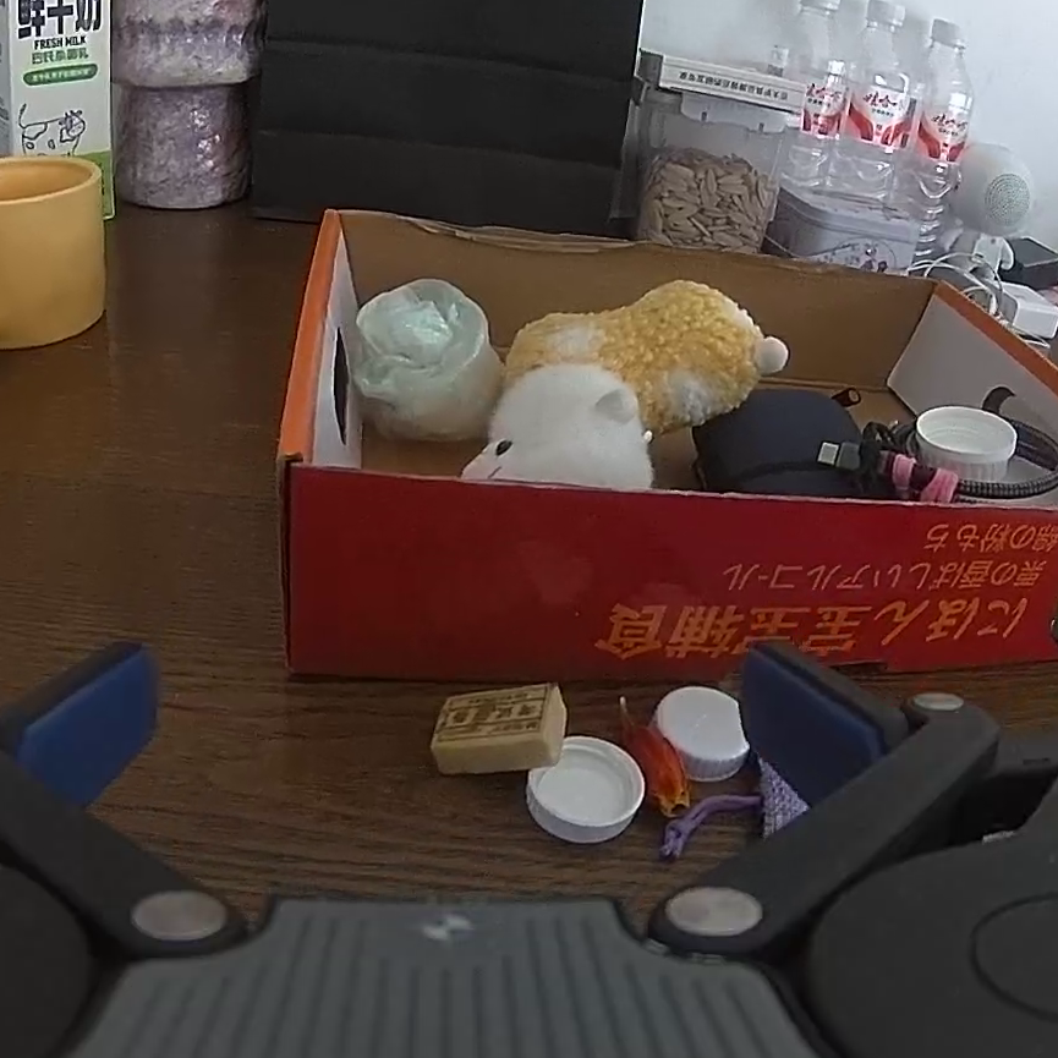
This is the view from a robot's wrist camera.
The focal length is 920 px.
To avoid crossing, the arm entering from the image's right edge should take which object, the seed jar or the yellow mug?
the seed jar
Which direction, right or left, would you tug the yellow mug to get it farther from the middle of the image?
left
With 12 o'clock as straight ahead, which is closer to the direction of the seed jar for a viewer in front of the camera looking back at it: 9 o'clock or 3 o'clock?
9 o'clock
